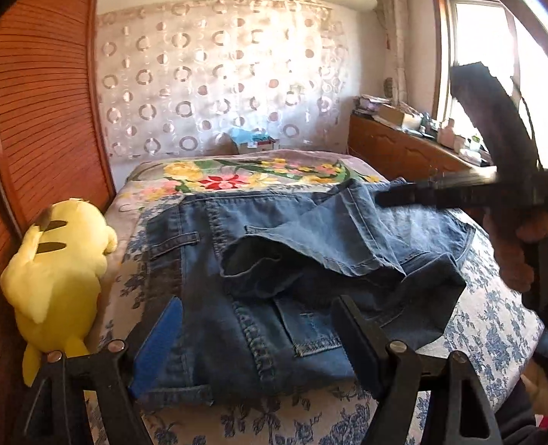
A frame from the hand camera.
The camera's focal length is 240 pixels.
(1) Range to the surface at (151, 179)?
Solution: About 1.02 meters
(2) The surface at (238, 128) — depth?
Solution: About 1.93 meters
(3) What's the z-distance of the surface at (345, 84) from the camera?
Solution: About 1.91 meters
